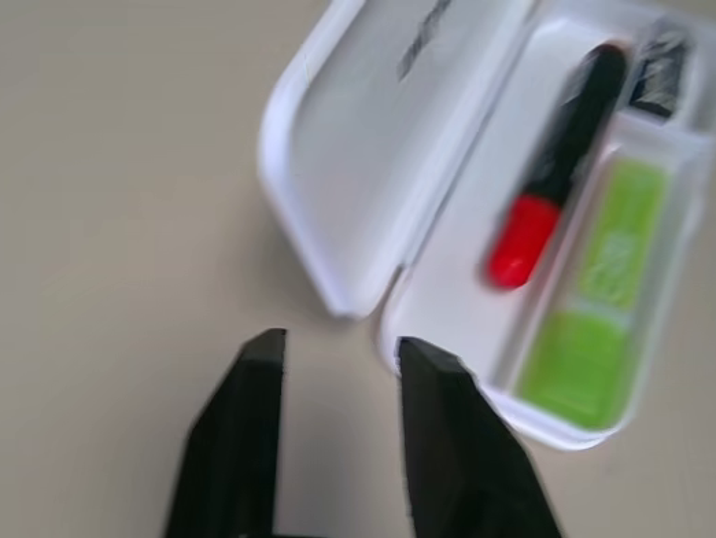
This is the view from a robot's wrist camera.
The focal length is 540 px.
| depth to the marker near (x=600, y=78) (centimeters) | 22 |
